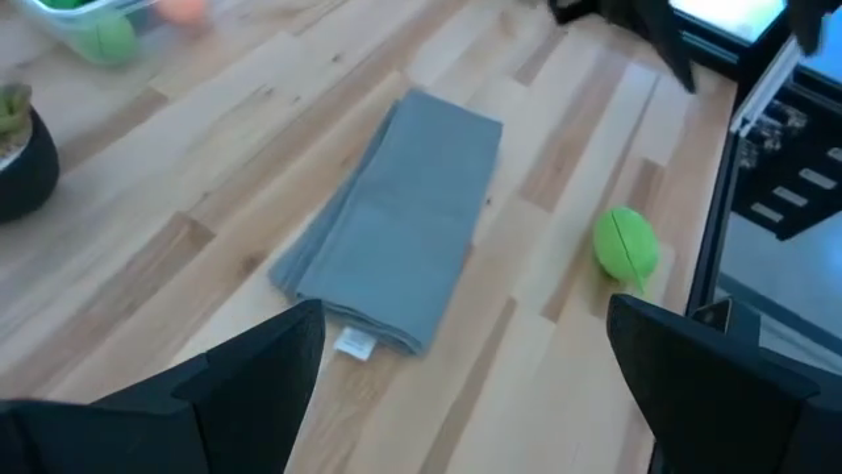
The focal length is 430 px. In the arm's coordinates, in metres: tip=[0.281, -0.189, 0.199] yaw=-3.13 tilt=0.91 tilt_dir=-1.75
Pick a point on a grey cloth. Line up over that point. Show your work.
Grey cloth: pixel (395, 263)
Spot straight below the gripper: (370, 427)
Gap right in the image ≈ 0.010 m
Gap up in the image ≈ 0.115 m
Image right, in the arm's axes = (cos(yaw), sin(yaw)) = (cos(-3.13), sin(-3.13)) = (-1.000, -0.012)
Image up, in the arm's axes = (-sin(yaw), cos(yaw)) = (0.012, -1.000)
Move = gap right × image right + gap up × image up = 0.010 × (-1.000, -0.012) + 0.115 × (0.012, -1.000) = (-0.009, -0.115) m
New position = tip + move = (0.281, -0.189) + (-0.009, -0.115) = (0.272, -0.304) m
Length of the move = √((-0.009)² + (-0.115)²) = 0.115 m
Lined up already (within 0.02 m)? 0.115 ≥ 0.02, so no
